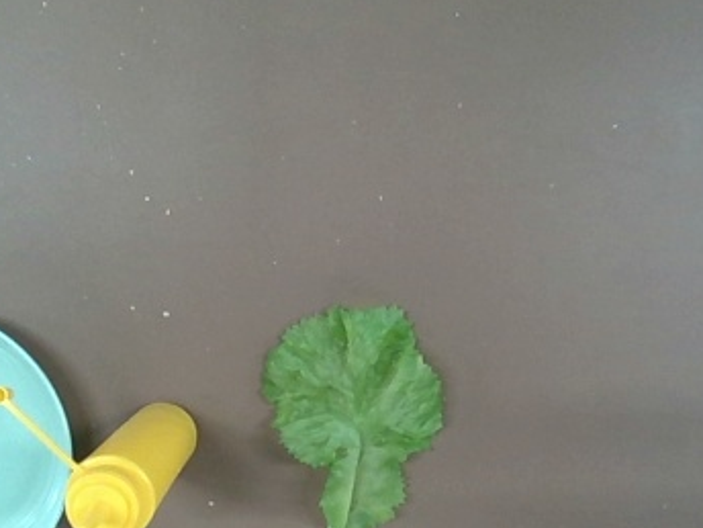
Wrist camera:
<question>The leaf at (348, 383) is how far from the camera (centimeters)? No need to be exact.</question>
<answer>53 centimeters</answer>
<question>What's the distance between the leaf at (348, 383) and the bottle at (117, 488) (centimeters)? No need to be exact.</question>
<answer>19 centimeters</answer>
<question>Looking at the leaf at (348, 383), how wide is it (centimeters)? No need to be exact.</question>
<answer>11 centimeters</answer>
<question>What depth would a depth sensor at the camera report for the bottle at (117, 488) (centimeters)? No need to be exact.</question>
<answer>40 centimeters</answer>
